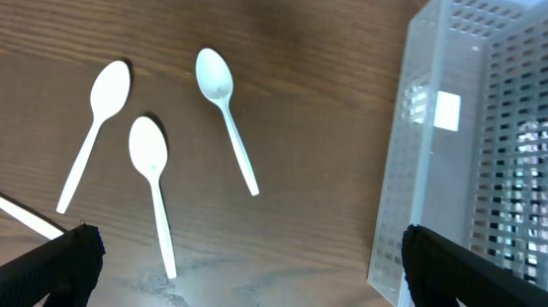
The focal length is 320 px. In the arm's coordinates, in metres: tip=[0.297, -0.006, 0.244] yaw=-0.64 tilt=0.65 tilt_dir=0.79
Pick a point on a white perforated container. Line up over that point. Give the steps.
White perforated container: at (471, 182)
Going straight down, the gripper lands at: (222, 205)
Gap right in the image ≈ 0.292 m
Gap up in the image ≈ 0.028 m
Image right, in the arm's axes = (cos(yaw), sin(yaw)) = (cos(-0.64), sin(-0.64)) = (0.802, -0.597)
Image up, in the arm's axes = (-sin(yaw), cos(yaw)) = (0.597, 0.802)
Move = gap right × image right + gap up × image up = 0.292 × (0.802, -0.597) + 0.028 × (0.597, 0.802) = (0.251, -0.152) m
Goal = tip + move = (0.297, -0.006) + (0.251, -0.152) = (0.548, -0.158) m
Distance to move = √(0.251² + (-0.152)²) = 0.293 m
Lined up before moving (within 0.02 m)? 0.293 ≥ 0.02, so no
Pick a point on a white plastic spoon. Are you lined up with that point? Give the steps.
White plastic spoon: at (111, 88)
Going straight down, the gripper lands at: (222, 205)
Gap right in the image ≈ -0.124 m
Gap up in the image ≈ 0.122 m
Image right, in the arm's axes = (cos(yaw), sin(yaw)) = (cos(-0.64), sin(-0.64)) = (0.802, -0.597)
Image up, in the arm's axes = (-sin(yaw), cos(yaw)) = (0.597, 0.802)
Move = gap right × image right + gap up × image up = -0.124 × (0.802, -0.597) + 0.122 × (0.597, 0.802) = (-0.027, 0.172) m
Goal = tip + move = (0.297, -0.006) + (-0.027, 0.172) = (0.270, 0.166) m
Distance to move = √((-0.027)² + 0.172²) = 0.174 m
Lined up (within 0.02 m)? 0.174 ≥ 0.02, so no
